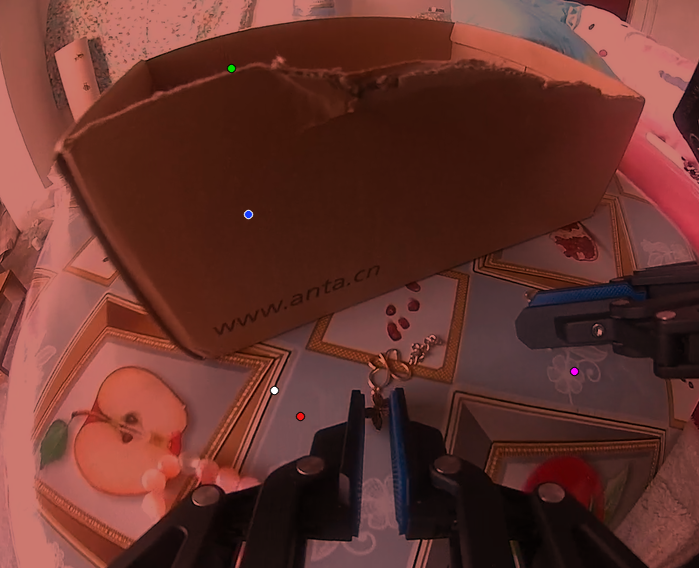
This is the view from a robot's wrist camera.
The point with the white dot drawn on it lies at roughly 5 inches from the camera.
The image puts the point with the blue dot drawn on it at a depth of 4 inches.
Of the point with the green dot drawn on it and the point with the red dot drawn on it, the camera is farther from the point with the green dot drawn on it.
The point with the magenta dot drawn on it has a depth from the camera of 5 inches.
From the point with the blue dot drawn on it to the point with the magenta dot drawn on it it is 6 inches.
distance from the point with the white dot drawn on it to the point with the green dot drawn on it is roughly 10 inches
